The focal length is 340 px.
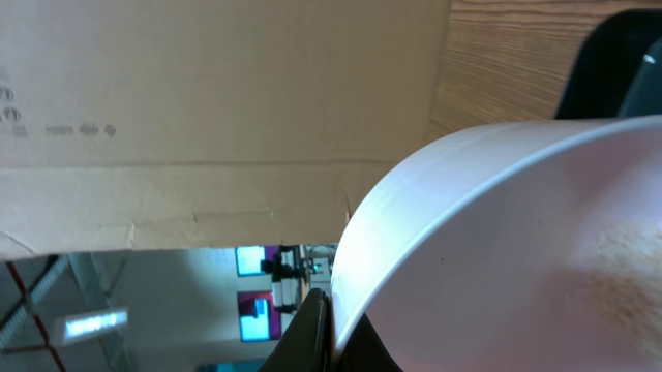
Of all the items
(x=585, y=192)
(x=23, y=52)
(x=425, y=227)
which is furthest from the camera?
(x=23, y=52)

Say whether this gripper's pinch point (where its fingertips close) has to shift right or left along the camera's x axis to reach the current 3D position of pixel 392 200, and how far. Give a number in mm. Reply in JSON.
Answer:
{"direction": "right", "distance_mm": 17}

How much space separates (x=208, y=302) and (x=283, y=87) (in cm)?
368.5

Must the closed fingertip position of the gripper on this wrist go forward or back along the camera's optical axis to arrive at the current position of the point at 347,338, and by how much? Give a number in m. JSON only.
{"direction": "back", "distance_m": 0.029}

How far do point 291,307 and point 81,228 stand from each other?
2.268 metres

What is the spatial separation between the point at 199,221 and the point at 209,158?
0.350 feet

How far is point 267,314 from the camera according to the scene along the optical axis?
3.350 meters

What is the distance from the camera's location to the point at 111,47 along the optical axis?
1.272ft

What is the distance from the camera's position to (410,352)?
12.9 cm

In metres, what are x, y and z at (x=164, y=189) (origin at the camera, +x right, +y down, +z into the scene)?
(-0.240, 0.004, 0.482)

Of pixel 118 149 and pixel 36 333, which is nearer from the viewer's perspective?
pixel 118 149

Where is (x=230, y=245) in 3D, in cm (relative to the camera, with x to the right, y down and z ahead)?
(-16.5, 9.5, 54.6)

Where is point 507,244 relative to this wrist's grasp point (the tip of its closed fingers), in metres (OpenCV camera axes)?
(0.067, -0.012, 0.031)

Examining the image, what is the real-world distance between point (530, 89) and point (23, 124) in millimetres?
567

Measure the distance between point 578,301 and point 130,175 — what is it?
50.4 centimetres

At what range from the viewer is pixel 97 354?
3.666 meters

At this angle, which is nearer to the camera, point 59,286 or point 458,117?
point 458,117

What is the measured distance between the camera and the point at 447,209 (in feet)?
0.209

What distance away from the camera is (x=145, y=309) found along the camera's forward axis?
3.613m

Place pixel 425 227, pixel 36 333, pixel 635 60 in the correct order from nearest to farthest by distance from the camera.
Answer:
pixel 425 227
pixel 635 60
pixel 36 333

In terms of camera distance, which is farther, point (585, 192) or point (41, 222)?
point (41, 222)

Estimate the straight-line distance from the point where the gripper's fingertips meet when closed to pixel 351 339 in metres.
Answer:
0.030

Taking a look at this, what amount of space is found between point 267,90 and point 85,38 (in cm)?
21.1

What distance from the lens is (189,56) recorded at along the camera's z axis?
1.342 ft

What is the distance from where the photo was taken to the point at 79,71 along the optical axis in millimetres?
393

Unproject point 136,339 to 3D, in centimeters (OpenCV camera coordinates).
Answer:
(-215.8, 168.0, 366.4)

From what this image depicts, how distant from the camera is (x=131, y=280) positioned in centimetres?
355.4
